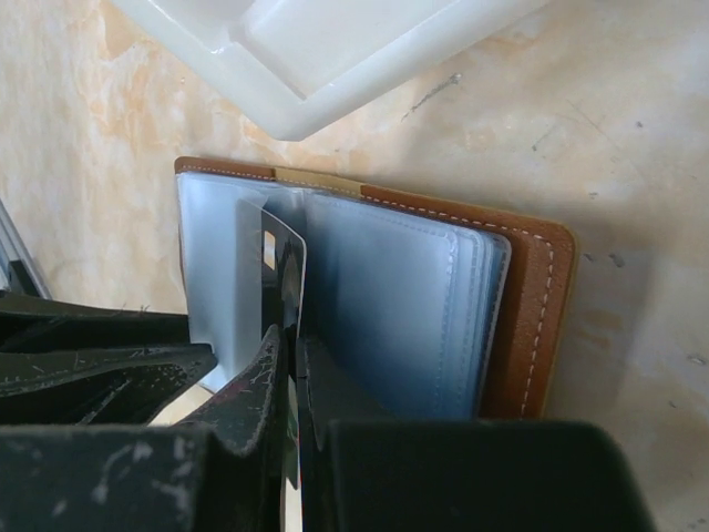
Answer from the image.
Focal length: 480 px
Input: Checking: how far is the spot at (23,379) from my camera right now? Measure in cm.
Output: approximately 13.7 centimeters
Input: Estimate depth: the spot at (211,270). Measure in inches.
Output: approximately 7.0 inches
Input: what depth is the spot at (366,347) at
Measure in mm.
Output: approximately 138 millimeters
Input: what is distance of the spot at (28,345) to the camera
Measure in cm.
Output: approximately 16.7 centimeters
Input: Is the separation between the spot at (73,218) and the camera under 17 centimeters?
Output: no
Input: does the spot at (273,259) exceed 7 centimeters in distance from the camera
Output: yes
